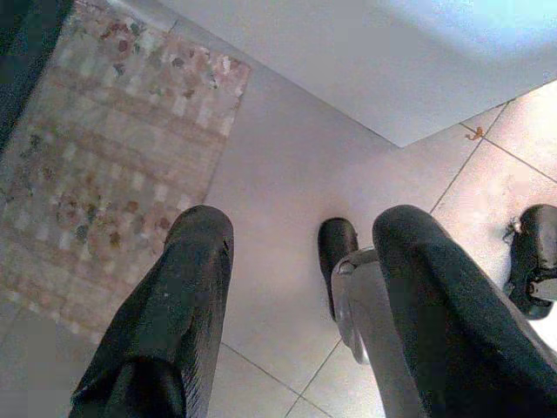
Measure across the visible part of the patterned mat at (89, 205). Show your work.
Physical span ≈ 58.9 cm
Endpoints: (40, 312), (170, 33)
Apparent span = √((170 − 40)² + (312 − 33)²) = 308 px
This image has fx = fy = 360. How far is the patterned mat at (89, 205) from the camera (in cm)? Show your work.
Distance = focal length × physical span ÷ apparent span = 360 × 58.9 ÷ 308 = 68.8 cm
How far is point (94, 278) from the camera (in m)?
0.673
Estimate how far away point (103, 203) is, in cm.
66.0
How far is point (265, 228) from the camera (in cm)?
63.3
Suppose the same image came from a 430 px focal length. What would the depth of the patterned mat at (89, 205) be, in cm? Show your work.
Distance = focal length × physical span ÷ apparent span = 430 × 58.9 ÷ 308 = 82.2 cm
